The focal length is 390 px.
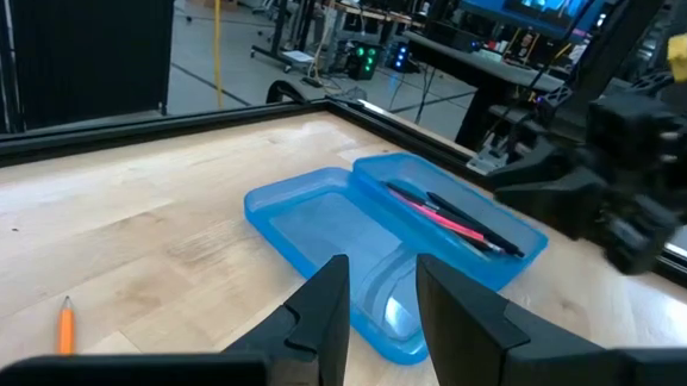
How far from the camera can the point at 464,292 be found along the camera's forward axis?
0.079 meters

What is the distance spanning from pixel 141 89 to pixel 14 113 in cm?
68.9

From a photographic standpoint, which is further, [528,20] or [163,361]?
[528,20]

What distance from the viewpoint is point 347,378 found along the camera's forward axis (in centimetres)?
24.9

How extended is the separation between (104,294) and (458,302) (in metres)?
0.255

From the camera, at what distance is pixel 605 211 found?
293mm

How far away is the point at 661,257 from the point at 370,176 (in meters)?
0.445

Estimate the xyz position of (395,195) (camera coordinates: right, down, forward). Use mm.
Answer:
(56, 3, 414)

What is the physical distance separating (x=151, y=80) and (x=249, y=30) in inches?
130.69

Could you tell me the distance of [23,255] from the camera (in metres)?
0.258

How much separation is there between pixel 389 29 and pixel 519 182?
16.493ft

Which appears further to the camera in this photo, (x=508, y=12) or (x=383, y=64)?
(x=383, y=64)

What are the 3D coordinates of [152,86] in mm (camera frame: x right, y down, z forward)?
(-1185, -662, 2397)

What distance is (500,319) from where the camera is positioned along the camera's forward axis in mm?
67

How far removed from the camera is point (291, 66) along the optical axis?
14.445 ft

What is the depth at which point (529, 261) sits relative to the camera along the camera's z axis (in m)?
0.405

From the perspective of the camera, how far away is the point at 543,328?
6.4 centimetres

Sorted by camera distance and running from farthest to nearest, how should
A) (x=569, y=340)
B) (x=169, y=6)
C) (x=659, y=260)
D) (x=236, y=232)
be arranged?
(x=169, y=6), (x=659, y=260), (x=236, y=232), (x=569, y=340)

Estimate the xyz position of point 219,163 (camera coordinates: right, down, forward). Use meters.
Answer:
(-0.144, -0.034, 0.448)

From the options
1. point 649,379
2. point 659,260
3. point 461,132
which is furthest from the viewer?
point 461,132

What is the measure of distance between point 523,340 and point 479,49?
1.226m

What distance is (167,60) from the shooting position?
2426 millimetres

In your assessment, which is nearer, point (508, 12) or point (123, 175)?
point (123, 175)
